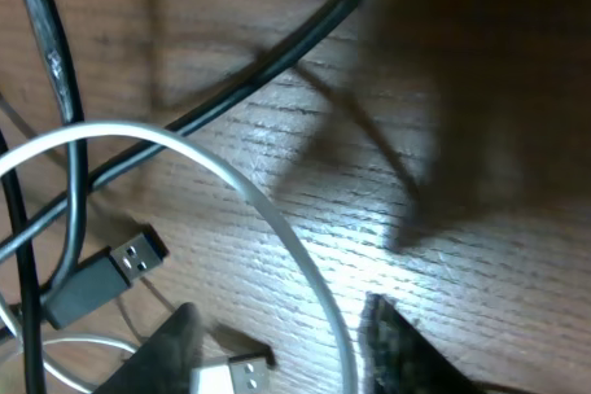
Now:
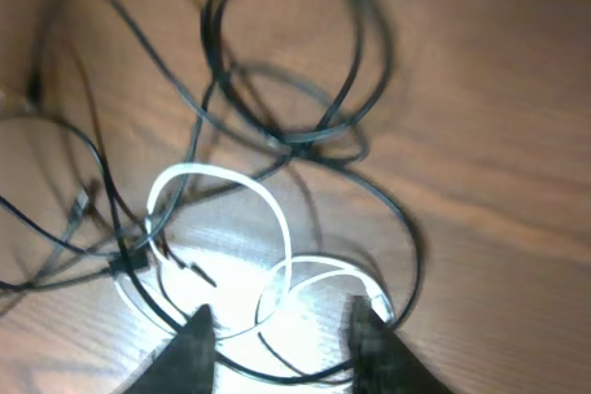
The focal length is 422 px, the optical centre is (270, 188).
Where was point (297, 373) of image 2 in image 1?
out of view
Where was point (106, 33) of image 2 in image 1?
out of view
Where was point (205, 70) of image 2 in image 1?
out of view
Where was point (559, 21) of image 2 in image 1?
out of view
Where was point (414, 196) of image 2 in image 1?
out of view
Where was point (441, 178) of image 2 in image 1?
out of view
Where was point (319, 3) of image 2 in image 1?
out of view
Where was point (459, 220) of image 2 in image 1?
out of view
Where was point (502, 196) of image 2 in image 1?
out of view
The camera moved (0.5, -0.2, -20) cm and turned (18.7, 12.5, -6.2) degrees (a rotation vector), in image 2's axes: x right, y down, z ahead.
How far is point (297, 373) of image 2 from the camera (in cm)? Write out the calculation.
Same point in image 1: out of view, so can't triangulate
Depth ≈ 30.9 cm
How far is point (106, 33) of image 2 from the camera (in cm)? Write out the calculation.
Same point in image 1: out of view, so can't triangulate
Depth ≈ 31.3 cm
